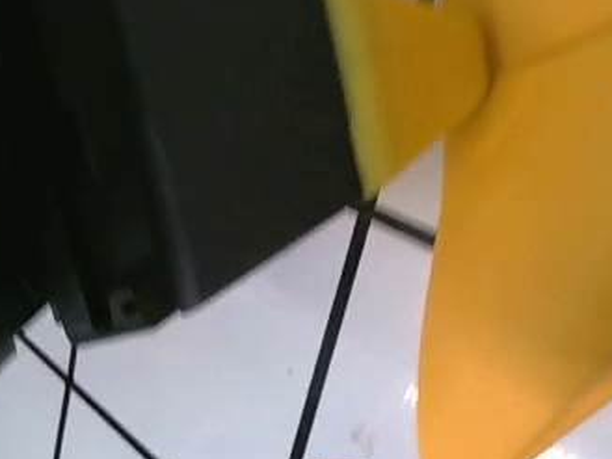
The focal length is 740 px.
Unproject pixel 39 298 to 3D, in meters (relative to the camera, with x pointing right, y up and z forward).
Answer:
(-0.045, -0.012, 0.123)

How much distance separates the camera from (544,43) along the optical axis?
0.135 m

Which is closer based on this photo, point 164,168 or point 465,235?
point 164,168

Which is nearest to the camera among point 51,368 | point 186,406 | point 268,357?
point 268,357

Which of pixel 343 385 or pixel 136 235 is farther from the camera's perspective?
pixel 343 385

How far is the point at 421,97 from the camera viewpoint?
0.124m

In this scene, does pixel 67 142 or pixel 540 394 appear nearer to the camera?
pixel 67 142

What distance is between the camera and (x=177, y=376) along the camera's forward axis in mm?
212

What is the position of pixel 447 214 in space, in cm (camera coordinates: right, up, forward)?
(2.8, 0.3, 14.8)

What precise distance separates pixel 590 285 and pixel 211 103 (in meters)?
0.074

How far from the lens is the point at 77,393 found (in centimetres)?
24.9

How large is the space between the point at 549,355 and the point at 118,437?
0.494 feet

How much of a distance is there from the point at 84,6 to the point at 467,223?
0.080 m

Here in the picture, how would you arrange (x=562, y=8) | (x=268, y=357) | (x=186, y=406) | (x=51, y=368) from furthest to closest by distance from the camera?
(x=51, y=368) → (x=186, y=406) → (x=268, y=357) → (x=562, y=8)

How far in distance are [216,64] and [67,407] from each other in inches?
7.17

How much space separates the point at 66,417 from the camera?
25.5 centimetres

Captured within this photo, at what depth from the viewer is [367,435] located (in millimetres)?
167

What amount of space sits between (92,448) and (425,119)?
177mm

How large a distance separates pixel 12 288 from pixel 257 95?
0.163ft

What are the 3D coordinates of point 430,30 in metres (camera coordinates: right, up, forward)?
(0.021, 0.034, 0.126)

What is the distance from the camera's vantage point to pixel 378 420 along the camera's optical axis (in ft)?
0.540

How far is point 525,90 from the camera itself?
0.448ft

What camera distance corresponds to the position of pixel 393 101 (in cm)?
11.9
